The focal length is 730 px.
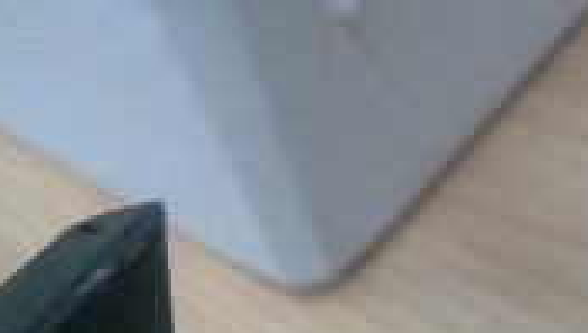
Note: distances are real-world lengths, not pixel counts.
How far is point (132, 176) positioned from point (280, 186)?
0.196 feet

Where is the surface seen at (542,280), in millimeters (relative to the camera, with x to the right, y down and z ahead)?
(57, 26, 162)

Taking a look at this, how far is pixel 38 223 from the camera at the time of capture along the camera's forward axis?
0.745 feet

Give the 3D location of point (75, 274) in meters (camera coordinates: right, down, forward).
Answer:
(-0.022, 0.011, 0.077)

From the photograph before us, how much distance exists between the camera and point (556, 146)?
192 millimetres

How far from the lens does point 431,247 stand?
17.9 centimetres

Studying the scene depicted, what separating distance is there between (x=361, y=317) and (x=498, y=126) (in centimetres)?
7.2

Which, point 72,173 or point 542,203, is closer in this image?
point 542,203

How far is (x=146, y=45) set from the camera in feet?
0.47

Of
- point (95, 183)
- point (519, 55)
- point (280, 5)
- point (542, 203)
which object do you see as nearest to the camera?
point (280, 5)

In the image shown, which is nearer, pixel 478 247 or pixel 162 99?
pixel 162 99

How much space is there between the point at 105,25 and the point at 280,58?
35 millimetres

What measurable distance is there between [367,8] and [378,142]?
3.2cm

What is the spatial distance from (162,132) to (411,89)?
5.7 cm

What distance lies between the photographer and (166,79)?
147mm

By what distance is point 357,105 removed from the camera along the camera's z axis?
0.520 ft

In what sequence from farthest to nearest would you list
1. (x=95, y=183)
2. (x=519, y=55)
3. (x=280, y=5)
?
(x=95, y=183), (x=519, y=55), (x=280, y=5)

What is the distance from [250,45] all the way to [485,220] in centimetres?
8.1

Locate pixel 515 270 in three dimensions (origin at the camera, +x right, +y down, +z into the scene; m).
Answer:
(0.052, 0.025, 0.166)

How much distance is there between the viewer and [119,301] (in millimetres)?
81

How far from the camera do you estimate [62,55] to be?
0.17 metres

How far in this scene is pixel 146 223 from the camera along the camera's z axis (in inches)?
3.59

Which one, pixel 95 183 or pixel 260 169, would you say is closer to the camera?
pixel 260 169
